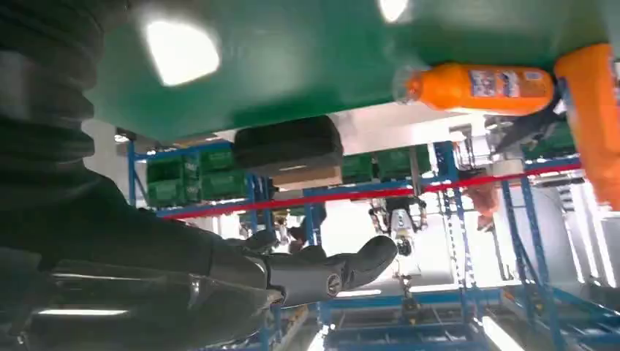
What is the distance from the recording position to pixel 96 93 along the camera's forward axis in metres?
0.479

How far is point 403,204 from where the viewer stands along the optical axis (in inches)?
167.18

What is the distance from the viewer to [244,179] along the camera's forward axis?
2.750 metres

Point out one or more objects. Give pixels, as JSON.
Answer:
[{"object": "black case", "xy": [289, 142]}]
